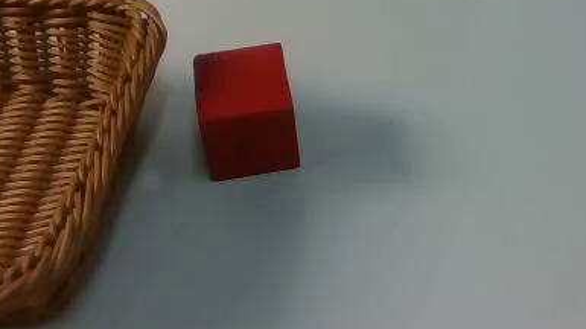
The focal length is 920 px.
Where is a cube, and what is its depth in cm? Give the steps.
Pixel: (247, 116)
Edges: (235, 50), (255, 174)
Size in the image = √((255 - 235)² + (174 - 50)²) = 126 px
Actual size ≈ 6.6 cm
Distance from the camera = focal length · actual size / size in the image = 920 · 6.6 / 126 = 48.2 cm
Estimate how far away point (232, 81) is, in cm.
47.7
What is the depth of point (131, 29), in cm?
49.0
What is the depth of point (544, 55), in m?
0.557
